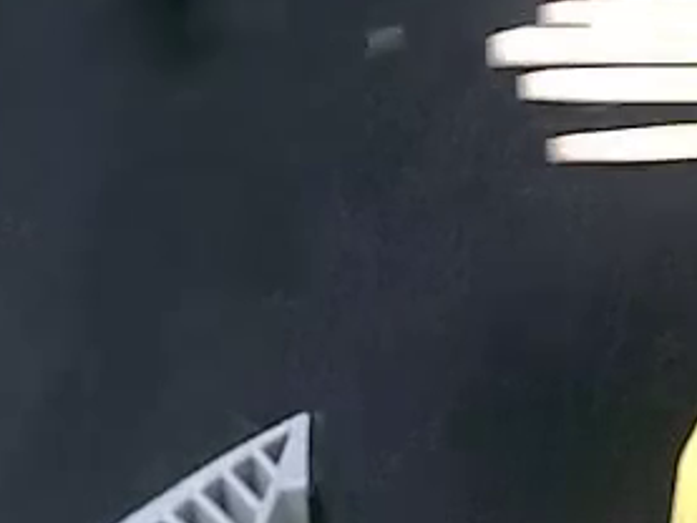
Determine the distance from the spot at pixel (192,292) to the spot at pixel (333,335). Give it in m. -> 0.024
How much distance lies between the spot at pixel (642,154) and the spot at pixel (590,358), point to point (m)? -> 0.035
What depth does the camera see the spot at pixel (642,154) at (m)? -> 0.187
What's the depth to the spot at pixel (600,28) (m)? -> 0.190
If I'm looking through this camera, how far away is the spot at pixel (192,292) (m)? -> 0.189
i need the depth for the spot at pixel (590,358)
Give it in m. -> 0.183
